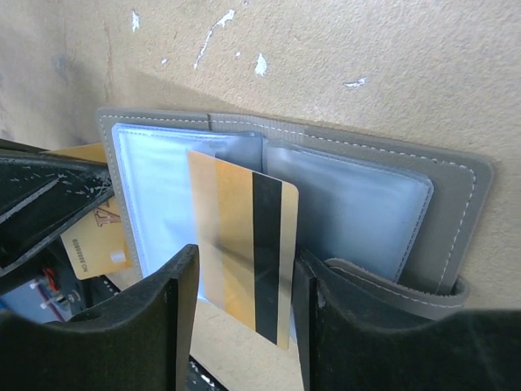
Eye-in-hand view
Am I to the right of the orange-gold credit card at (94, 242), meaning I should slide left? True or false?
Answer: True
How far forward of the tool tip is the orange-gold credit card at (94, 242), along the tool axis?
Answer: 34 millimeters in the pointing direction.
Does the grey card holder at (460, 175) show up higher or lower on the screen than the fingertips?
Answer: The grey card holder at (460, 175) is higher in the picture.
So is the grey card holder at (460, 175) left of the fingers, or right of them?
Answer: I'd say right.
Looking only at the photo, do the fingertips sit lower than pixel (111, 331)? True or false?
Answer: False.
